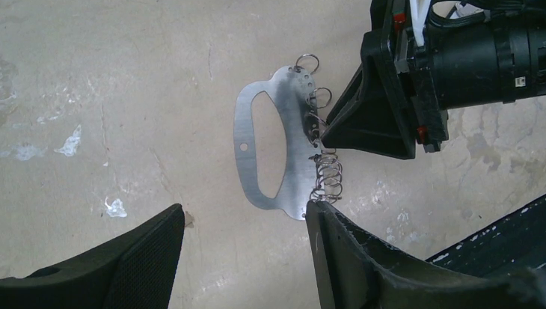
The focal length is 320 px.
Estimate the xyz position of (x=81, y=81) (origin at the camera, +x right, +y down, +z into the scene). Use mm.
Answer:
(-173, -66, 284)

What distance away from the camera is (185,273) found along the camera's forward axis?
0.297 metres

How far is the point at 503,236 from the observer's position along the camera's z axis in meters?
0.351

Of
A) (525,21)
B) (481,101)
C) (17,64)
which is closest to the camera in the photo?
(525,21)

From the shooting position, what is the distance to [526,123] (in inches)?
14.23

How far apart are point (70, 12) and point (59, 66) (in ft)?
0.166

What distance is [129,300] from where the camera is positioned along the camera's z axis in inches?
3.06

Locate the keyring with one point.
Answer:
(286,120)

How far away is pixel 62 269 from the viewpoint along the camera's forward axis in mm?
71

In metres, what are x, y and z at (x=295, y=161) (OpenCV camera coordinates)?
(0.021, 0.007, 0.316)

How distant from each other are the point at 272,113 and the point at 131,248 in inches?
9.34

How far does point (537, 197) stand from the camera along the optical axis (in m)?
0.363

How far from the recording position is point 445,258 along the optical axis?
0.340 meters

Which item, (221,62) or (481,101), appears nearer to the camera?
(481,101)

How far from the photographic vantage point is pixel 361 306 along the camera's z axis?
0.234 feet

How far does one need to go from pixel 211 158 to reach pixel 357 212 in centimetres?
15.5

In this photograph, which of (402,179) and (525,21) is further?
(402,179)

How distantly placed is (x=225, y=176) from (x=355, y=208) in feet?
0.442
